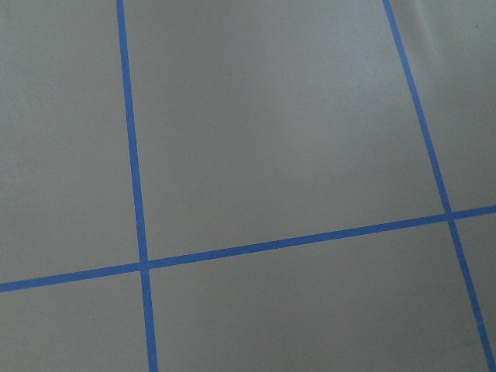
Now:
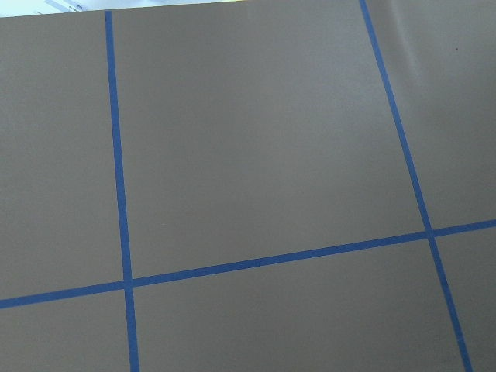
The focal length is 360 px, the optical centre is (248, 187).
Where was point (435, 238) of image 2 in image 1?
[455, 220]
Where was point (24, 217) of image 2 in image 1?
[39, 199]
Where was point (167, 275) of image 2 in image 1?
[183, 257]
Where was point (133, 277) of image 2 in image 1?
[149, 259]
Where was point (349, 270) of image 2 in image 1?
[368, 252]
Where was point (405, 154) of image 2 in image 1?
[424, 135]
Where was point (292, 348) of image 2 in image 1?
[310, 330]
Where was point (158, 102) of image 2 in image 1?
[171, 83]
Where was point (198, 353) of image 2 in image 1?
[216, 335]
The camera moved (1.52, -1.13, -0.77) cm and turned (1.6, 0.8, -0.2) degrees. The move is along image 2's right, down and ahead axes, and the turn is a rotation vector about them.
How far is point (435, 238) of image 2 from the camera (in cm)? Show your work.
Match in image 1: (455, 220)
Lens distortion: small
With the camera's turn undone = (455, 220) rotated by (-1.6, -0.8, 0.2) degrees = (449, 231)
Shift in x = 449 - 435 = 14 px
Pixels from centre = 449 - 248 = 201 px
Depth = (focal length * move right - pixels from centre * move ahead) / shift = (360 * 1.52 - 201 * (-0.77)) / 14 = (547.2 - (-154.77)) / 14 = 701.97 / 14 = 50.1 cm
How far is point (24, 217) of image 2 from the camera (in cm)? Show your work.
Match in image 1: (39, 199)
Lens distortion: small
With the camera's turn undone = (39, 199) rotated by (-1.6, -0.8, 0.2) degrees = (32, 208)
Shift in y = 208 - 217 = -9 px, too small to triangulate
Estimated depth ≈ 45.6 cm
